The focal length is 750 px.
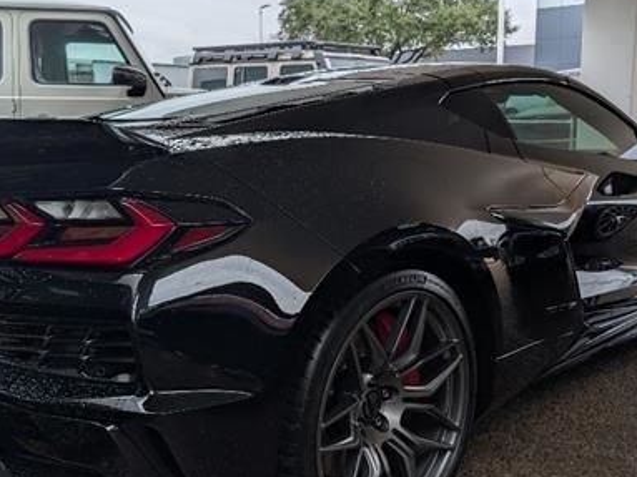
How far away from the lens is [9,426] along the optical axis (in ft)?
5.19

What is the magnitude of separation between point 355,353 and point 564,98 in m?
1.83

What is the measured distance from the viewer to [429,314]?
6.96 ft

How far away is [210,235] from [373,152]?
0.64 m

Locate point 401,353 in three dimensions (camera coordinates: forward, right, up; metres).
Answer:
(2.08, 0.23, -0.32)

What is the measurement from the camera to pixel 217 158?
1752 mm

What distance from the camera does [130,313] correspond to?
4.98 feet

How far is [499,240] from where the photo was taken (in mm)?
2276

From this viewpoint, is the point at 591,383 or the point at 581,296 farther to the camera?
the point at 591,383

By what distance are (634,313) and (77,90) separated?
488cm

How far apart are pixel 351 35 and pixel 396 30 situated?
1692mm

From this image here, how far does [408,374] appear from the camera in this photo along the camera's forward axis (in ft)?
6.98

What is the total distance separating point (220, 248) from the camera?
1624 millimetres

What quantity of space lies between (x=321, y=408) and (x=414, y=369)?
43 centimetres

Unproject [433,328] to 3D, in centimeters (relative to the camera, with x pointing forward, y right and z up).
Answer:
(215, 33, -26)

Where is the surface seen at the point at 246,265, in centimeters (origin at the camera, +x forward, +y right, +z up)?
(164, -16, -6)

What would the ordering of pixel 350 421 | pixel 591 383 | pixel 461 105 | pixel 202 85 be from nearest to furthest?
pixel 350 421 → pixel 461 105 → pixel 591 383 → pixel 202 85

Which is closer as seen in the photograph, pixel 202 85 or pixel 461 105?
pixel 461 105

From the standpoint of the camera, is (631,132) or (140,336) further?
(631,132)

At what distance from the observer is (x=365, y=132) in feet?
7.11

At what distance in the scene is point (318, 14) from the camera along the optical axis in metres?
28.1

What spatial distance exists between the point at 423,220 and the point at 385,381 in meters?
0.45

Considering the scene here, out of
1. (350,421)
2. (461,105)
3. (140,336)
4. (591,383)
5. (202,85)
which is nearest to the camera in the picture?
(140,336)
